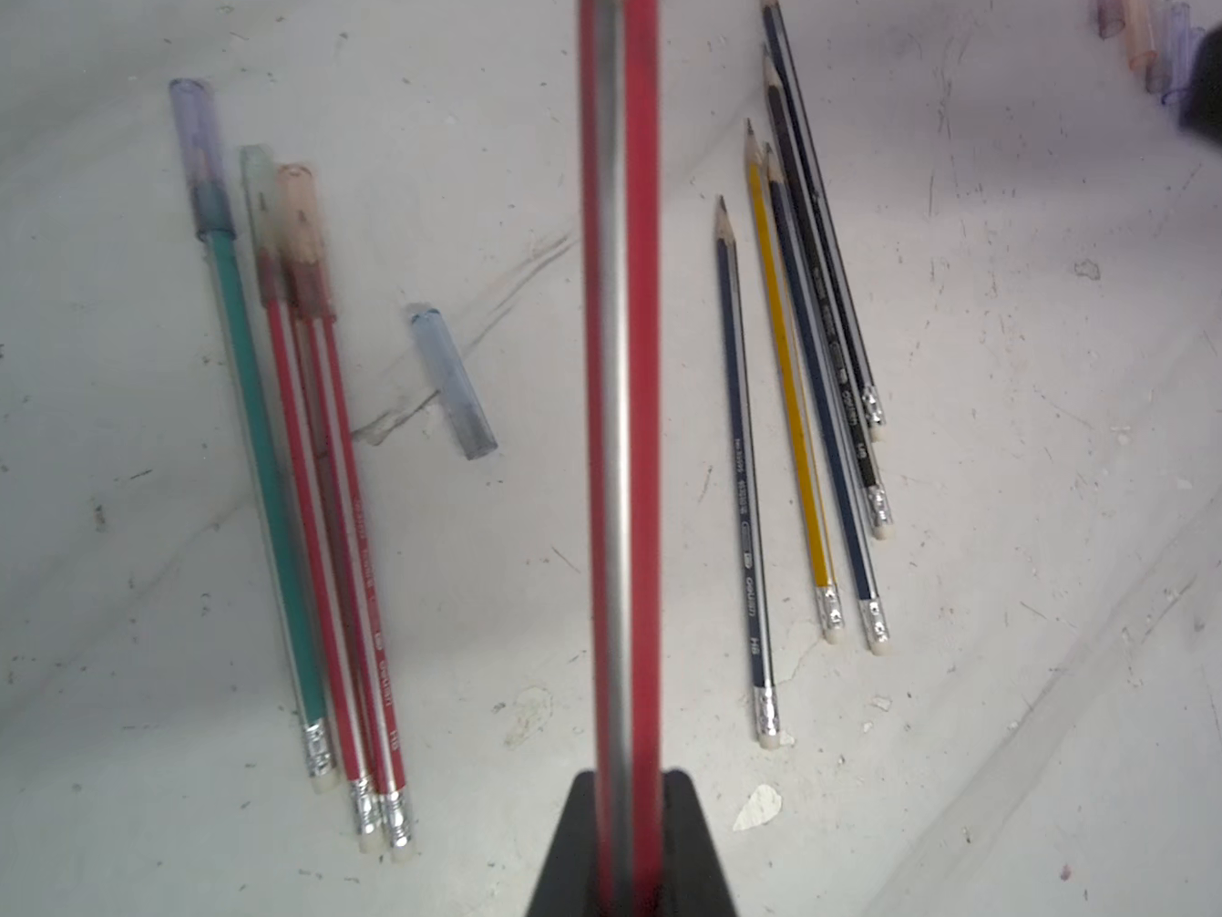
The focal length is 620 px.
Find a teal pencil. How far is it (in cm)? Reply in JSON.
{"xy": [193, 108], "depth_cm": 19.4}
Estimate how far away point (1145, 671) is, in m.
0.255
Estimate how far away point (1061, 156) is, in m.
0.281
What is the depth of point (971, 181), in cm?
26.7
